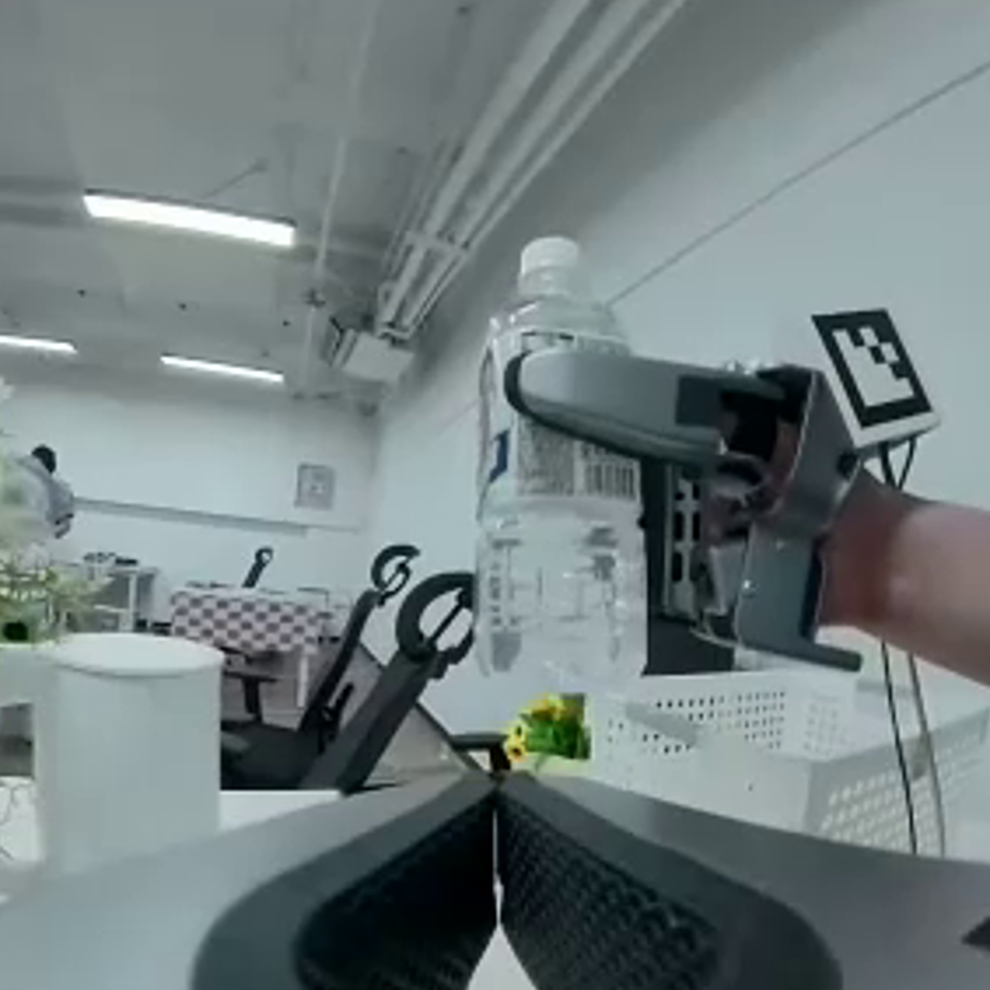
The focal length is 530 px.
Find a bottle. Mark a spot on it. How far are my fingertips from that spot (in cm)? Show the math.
Where the fingertips would meet: pixel (528, 758), depth: about 11.0 cm
Bottle: pixel (557, 501), depth: about 18.9 cm
Ahead = object depth - fingertip depth = 18.9 - 11.0 = 7.9 cm
Right of the fingertips: about 1.6 cm
Down from the fingertips: about -5.8 cm
Straight-line distance = sqrt(ahead^2 + right^2 + down^2) = sqrt(7.9^2 + 1.6^2 + (-5.8)^2) = 9.9 cm
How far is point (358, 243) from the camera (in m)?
3.832
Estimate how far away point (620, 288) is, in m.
1.965
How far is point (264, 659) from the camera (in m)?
4.511
